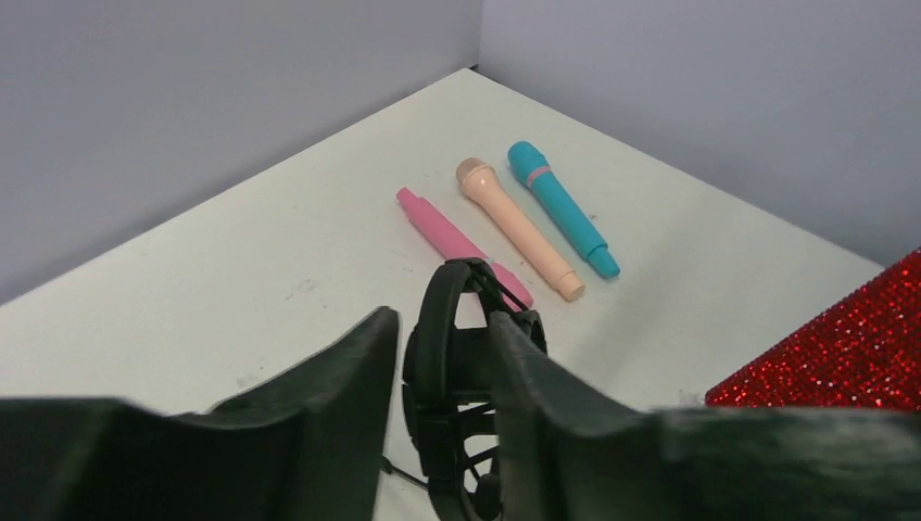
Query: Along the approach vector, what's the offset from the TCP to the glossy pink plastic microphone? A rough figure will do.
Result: ~31 centimeters
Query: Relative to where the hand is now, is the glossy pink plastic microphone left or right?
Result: left
